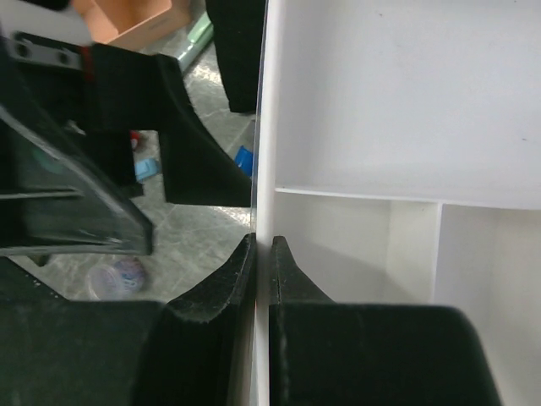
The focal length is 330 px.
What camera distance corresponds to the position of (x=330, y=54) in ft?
0.50

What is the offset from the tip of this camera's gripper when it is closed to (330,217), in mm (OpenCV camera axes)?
(31, -10, 14)

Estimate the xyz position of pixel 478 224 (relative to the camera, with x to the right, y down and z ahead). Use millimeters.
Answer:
(102, 12, 168)

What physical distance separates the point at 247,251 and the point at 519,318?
0.503ft

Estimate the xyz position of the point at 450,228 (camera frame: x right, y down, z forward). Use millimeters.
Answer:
(86, 14, 163)

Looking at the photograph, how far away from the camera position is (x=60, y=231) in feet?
0.45

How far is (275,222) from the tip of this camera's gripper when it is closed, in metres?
0.01

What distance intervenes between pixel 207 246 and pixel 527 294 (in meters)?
0.36

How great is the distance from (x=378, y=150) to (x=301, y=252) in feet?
0.20

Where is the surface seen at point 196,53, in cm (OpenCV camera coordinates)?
(-10.1, -18.5, 41.6)

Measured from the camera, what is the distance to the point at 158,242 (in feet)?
1.55

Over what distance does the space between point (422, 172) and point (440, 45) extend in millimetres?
60

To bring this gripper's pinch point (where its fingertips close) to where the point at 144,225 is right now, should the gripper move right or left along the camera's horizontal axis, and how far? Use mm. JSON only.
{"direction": "left", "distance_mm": 44}

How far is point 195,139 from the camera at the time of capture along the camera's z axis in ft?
0.69

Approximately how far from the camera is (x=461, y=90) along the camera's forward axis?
0.512 feet

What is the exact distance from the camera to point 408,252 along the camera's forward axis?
167 millimetres

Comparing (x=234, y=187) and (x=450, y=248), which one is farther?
(x=234, y=187)

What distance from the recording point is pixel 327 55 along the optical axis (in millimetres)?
151

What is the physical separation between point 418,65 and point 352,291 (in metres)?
0.11

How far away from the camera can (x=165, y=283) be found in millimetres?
478

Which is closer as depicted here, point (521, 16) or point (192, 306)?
point (192, 306)

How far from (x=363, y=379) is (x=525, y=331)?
7.70 inches

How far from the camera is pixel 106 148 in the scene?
0.21 m

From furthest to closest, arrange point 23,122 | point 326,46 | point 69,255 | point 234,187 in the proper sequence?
point 69,255, point 234,187, point 326,46, point 23,122

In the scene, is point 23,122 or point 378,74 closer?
point 23,122

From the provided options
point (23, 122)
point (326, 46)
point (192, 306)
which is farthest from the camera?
point (326, 46)

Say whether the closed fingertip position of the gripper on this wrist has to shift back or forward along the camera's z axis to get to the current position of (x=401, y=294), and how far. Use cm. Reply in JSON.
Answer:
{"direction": "forward", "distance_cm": 2.2}
